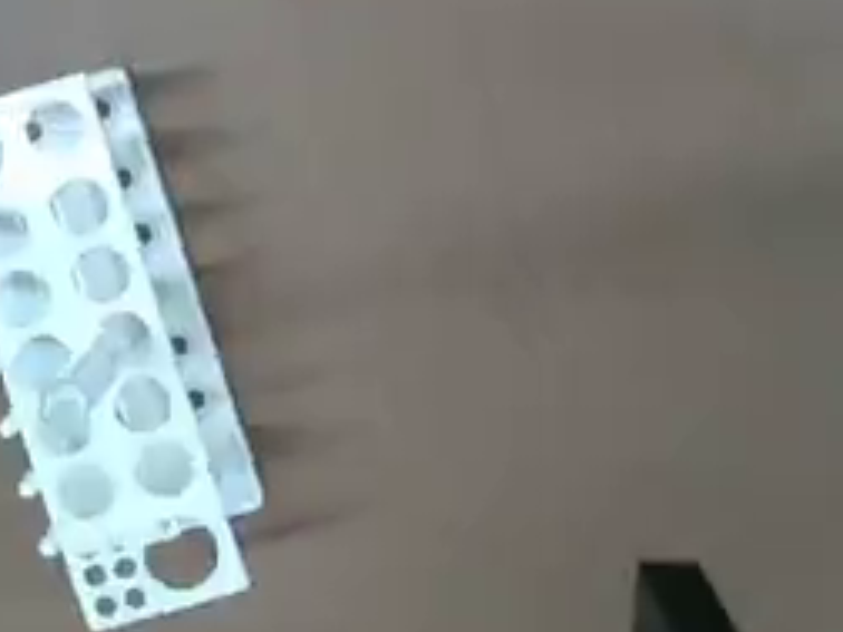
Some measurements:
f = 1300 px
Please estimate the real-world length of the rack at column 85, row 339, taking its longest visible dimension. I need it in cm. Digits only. 22.6
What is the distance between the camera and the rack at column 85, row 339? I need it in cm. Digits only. 52.5
